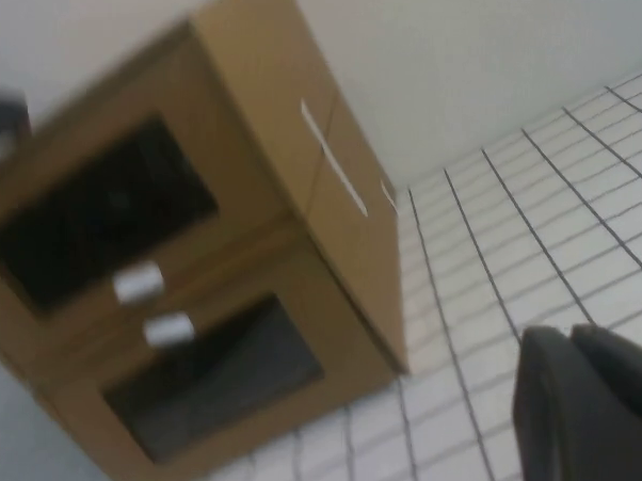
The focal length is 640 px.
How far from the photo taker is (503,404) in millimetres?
417

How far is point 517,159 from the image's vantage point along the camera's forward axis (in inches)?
27.71

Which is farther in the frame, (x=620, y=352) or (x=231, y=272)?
(x=231, y=272)

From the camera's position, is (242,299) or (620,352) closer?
(620,352)

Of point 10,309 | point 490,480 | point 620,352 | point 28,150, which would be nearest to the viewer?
point 620,352

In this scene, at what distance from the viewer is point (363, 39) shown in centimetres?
73.2

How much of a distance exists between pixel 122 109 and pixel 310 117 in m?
0.21

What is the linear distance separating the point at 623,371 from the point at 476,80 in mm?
695

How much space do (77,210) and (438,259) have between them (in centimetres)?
33.0

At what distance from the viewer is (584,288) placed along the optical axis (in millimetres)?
463

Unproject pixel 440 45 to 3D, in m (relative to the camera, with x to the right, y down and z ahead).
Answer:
(0.134, -0.219, 0.730)

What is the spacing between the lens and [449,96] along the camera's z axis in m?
0.76

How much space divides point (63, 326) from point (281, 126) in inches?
9.02

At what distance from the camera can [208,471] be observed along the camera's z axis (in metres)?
0.56

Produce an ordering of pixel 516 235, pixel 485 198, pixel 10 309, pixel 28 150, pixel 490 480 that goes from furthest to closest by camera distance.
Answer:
pixel 485 198 → pixel 516 235 → pixel 10 309 → pixel 28 150 → pixel 490 480

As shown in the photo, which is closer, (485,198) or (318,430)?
(318,430)

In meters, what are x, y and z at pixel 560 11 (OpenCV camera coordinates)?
(0.258, -0.247, 0.705)

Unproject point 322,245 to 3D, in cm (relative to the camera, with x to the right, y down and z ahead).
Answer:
(0.1, 0.4, 46.3)

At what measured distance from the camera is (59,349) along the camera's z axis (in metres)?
0.51

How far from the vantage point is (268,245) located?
45.7 cm

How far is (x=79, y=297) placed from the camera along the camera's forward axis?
48.8 cm

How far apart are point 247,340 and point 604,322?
251 millimetres
